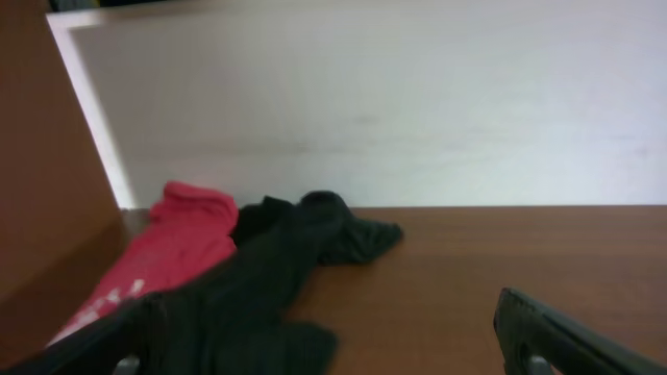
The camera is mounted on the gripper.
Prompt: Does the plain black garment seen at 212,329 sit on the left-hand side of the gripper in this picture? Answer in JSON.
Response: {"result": true}

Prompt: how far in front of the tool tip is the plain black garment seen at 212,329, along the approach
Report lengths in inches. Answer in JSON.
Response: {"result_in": 6.6}

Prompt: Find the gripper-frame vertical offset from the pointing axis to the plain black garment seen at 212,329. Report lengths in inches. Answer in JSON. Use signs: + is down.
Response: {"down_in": 8.0}

